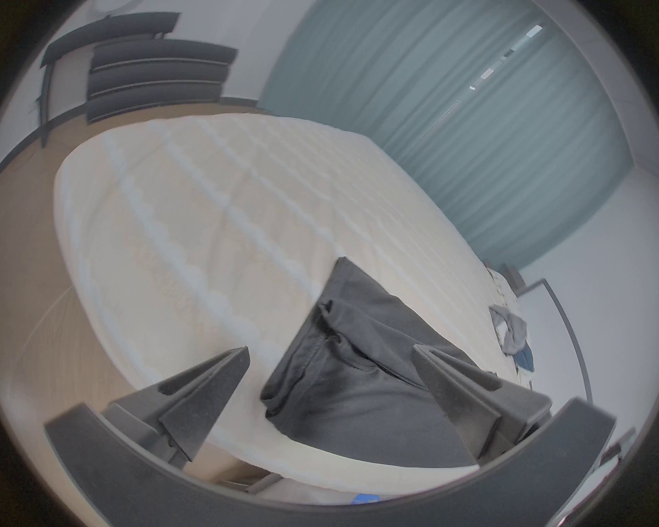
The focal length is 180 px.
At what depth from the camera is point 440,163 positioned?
120.4cm

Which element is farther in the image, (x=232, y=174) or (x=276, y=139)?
(x=276, y=139)

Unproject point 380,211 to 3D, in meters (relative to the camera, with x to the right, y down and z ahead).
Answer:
(0.123, -0.123, 0.404)

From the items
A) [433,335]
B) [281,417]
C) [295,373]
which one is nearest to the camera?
[281,417]

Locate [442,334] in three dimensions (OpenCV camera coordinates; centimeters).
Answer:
(21.1, 13.3, 28.2)

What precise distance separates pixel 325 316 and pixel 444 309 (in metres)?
0.313

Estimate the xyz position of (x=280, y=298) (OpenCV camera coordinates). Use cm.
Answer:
(-4.4, 3.2, 15.7)

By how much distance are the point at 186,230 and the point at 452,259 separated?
0.755m

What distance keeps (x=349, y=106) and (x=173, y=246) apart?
1806 mm

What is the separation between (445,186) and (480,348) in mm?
1407

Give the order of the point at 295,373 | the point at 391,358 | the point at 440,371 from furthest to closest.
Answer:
1. the point at 391,358
2. the point at 295,373
3. the point at 440,371

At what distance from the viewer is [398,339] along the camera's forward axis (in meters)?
0.194

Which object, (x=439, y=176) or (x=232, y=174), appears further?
(x=439, y=176)

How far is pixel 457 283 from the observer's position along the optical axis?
19.13 inches

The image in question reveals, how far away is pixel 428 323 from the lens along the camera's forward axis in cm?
27.5

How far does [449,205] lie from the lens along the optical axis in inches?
52.92

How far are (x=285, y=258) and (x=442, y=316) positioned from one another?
33.1 cm

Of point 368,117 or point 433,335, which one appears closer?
point 433,335

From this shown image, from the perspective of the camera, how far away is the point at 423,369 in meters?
0.078

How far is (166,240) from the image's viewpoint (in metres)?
0.119

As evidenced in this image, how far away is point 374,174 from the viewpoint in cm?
56.9

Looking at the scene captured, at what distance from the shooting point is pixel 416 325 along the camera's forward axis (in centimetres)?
23.9

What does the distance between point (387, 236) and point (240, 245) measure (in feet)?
0.932
